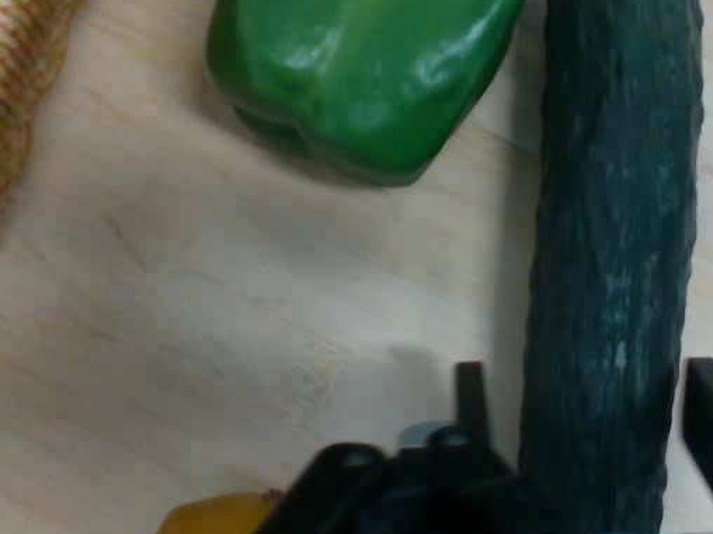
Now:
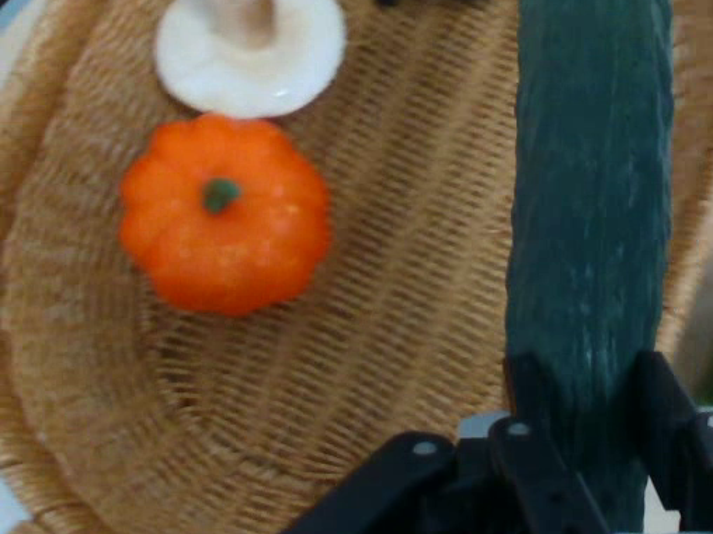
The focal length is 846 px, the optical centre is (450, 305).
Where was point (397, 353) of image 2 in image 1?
out of view
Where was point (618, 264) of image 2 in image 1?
moved
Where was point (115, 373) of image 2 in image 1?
out of view
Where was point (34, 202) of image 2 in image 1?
out of view
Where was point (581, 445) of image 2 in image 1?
moved
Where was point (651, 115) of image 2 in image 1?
moved
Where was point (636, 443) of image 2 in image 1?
moved
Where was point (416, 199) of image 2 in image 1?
out of view
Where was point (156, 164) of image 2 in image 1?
out of view
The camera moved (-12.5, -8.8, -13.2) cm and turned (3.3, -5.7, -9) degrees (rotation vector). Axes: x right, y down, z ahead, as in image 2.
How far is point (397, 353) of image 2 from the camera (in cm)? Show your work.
Match in image 1: out of view, so can't triangulate
Estimated depth ≈ 37.1 cm
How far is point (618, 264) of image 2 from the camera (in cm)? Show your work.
Match in image 1: it moved, so can't triangulate
Estimated depth ≈ 18.2 cm
